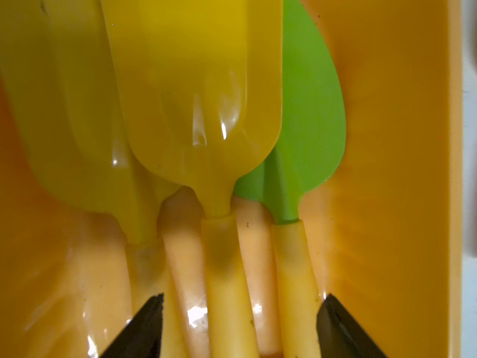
Prompt: If you want to line up with the yellow-green shovel at x=54, y=84, is it a left or a right move?
Response: left

Prompt: I'm the arm. In my wrist camera, how far is the green shovel at x=309, y=111 above or below where I'm pointing in m? Digits only. Count down as positive.
Response: -0.056

Prompt: For this frame, decide whether the end effector is aligned with the yellow shovel at x=191, y=84 to within 0.05 m.
Response: no

Prompt: To aim straight at the storage box at x=390, y=103, how far up or down in the end effector's frame should the gripper travel in m? Digits only. Positive means down.
Response: -0.064

Prompt: depth from camera for the storage box at x=390, y=103
Measure in m. Digits only.
Response: 0.102

Prompt: Forward gap along the tool axis between gripper tips and the yellow-green shovel at x=54, y=84 in m? Digits only.
Response: 0.031

Prompt: How big is the sideways gap from the hand to the storage box at x=390, y=103, and which way in m? Digits only. Use signs: + is right.
Response: +0.061

